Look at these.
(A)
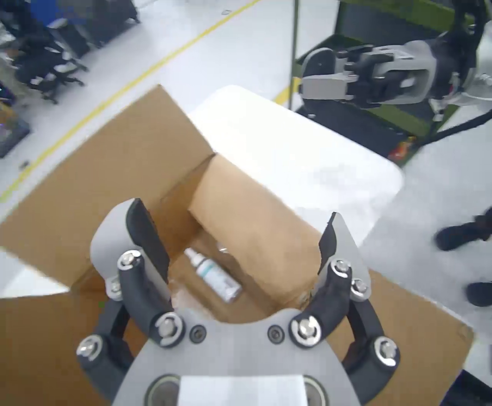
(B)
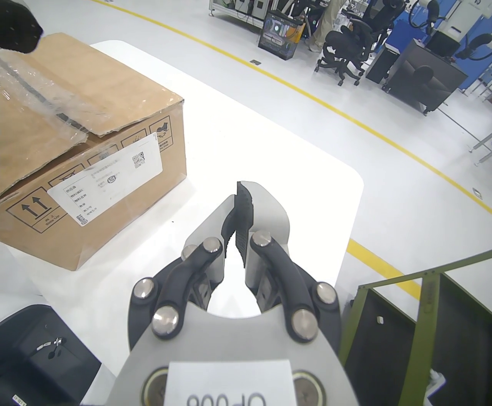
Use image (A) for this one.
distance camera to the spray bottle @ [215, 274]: 0.35 metres.
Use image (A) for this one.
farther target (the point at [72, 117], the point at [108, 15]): The point at [108, 15].
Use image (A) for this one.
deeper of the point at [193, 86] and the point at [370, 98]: The point at [193, 86].
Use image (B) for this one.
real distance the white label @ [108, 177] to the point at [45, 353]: 0.62 metres.
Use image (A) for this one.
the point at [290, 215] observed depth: 0.26 metres.
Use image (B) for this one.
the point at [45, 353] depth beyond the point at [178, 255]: 0.15 metres.
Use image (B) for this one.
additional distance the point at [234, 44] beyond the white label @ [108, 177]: 2.16 metres.
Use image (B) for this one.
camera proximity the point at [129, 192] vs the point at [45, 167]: The point at [45, 167].
